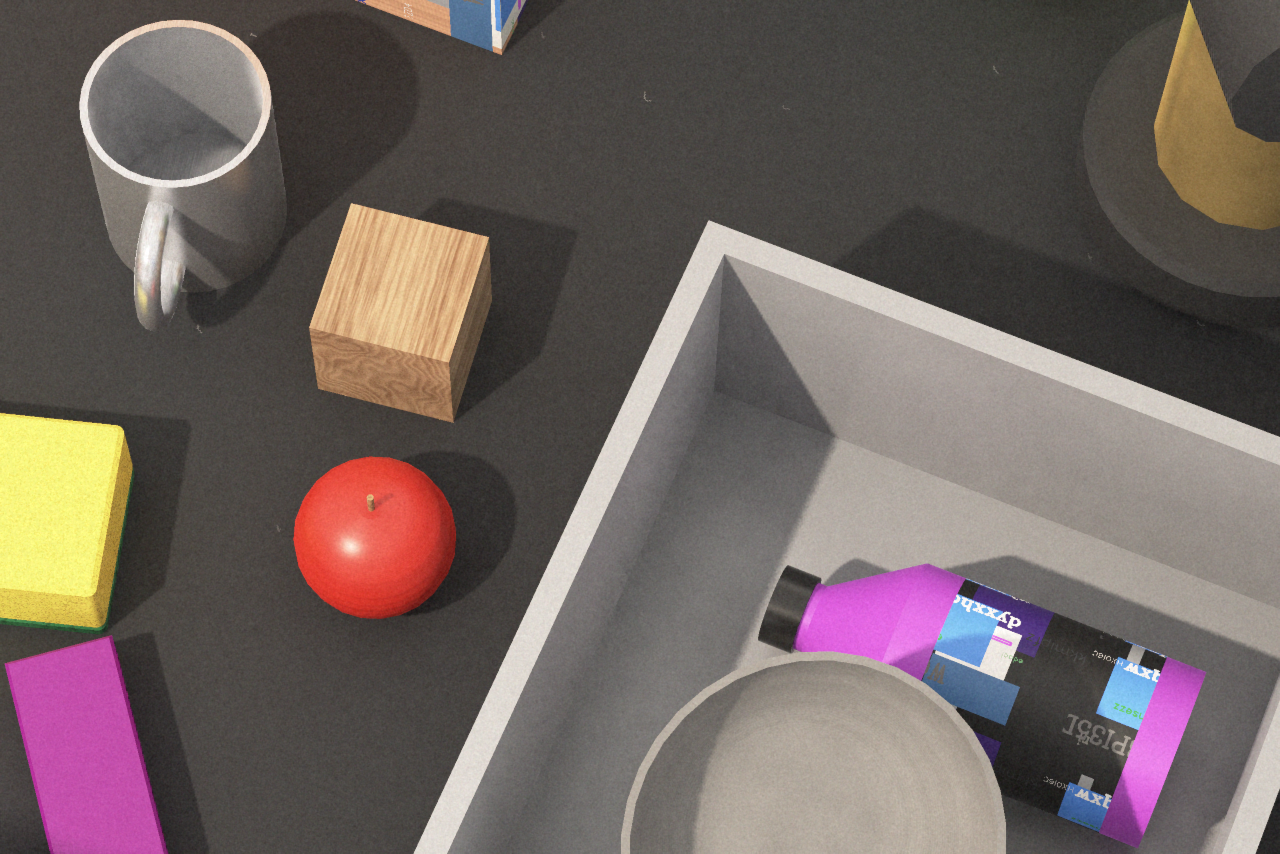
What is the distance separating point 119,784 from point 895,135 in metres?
0.41

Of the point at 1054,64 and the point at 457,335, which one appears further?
the point at 1054,64

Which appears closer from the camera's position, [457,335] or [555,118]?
[457,335]

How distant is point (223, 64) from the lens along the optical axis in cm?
149.2

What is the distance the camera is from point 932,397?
1435 millimetres

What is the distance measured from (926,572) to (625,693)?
126 millimetres

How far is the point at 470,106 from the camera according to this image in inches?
61.44

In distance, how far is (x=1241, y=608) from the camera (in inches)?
58.00

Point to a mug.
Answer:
(182,131)

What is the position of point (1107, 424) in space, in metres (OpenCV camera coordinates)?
(0.167, -0.001, 1.396)

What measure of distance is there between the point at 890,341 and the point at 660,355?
8.7 centimetres

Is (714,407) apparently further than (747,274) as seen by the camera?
Yes

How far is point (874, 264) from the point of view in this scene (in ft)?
5.03

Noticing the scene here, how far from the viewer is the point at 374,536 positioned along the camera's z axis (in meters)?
1.43

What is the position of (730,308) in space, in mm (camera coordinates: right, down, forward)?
(33, -44, 1438)

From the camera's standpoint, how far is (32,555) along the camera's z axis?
1.43 metres

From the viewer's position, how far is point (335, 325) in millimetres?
1460

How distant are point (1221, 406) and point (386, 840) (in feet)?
1.20
